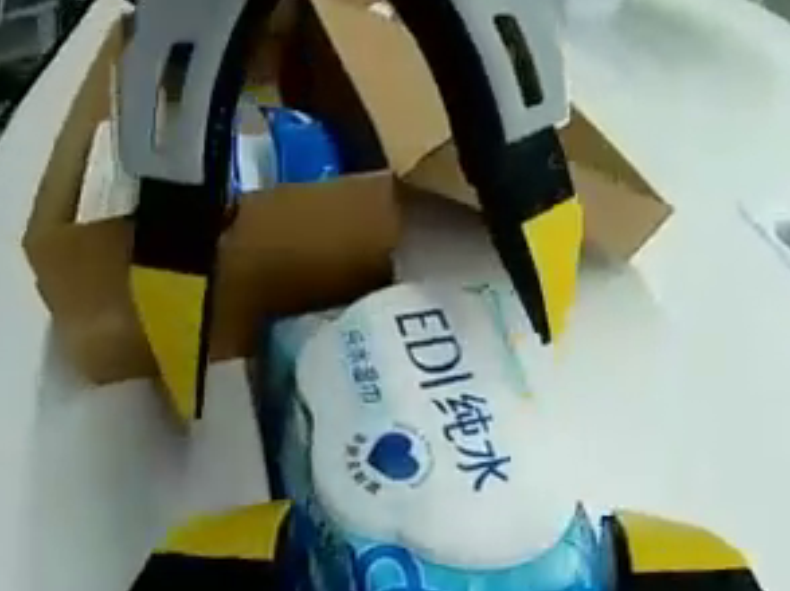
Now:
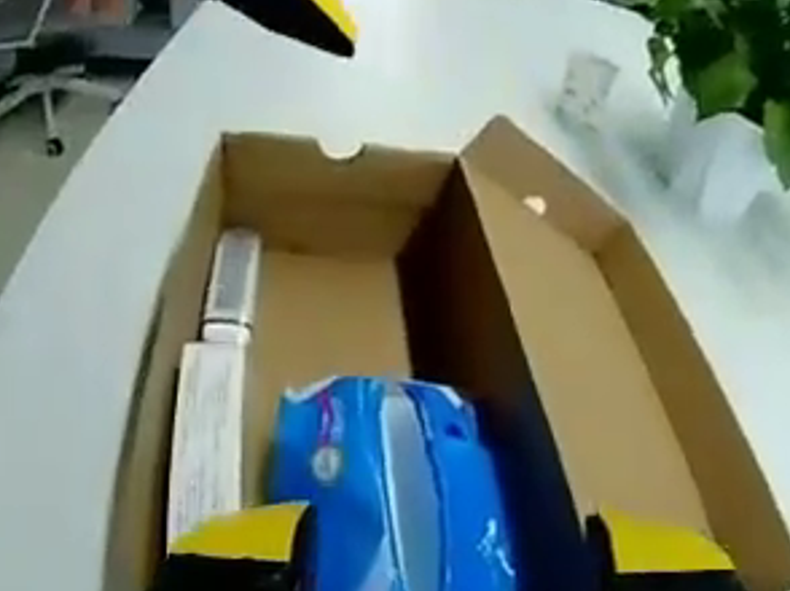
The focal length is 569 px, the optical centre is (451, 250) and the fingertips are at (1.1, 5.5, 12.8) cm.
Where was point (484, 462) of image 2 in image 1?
[323, 144]
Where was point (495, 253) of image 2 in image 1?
[336, 43]
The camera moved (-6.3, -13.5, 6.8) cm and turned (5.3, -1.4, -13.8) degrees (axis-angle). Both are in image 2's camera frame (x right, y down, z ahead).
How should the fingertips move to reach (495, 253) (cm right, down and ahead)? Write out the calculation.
Match in image 1: (336, 43)
Lens distortion: too large to triangulate
Estimated depth ≈ 29.3 cm
Right of the camera = (x - centre x) · depth / focal length = (495 - 451) · 29.3 / 569 = 2.3 cm
Down from the camera = (y - centre y) · depth / focal length = (253 - 250) · 29.3 / 569 = 0.2 cm
Offset = (right, down, depth) - fingertips = (2.3, 0.2, 29.3) - (1.1, 5.5, 12.8) = (1.2, -5.3, 16.5) cm
Between the fingers? no
